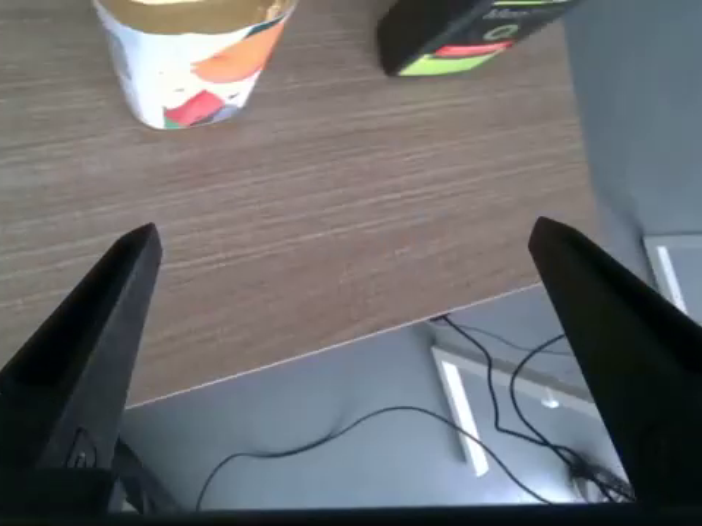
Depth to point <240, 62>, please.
18.5 cm
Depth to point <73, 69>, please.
23.2 cm
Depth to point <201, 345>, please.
25.5 cm
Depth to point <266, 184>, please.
27.1 cm
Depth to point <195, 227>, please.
25.6 cm
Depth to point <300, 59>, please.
28.0 cm
